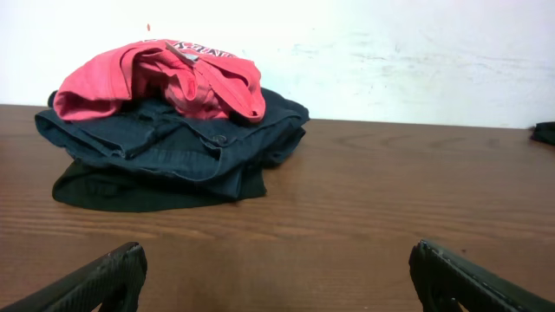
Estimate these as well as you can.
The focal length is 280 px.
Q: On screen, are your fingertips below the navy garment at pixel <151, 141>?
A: yes
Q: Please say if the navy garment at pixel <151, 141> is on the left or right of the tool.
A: left
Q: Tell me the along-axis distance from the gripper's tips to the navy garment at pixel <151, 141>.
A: around 0.207 meters
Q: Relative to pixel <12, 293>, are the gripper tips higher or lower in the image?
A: higher
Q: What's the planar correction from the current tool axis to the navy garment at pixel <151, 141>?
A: left by 0.138 meters / down by 0.046 meters
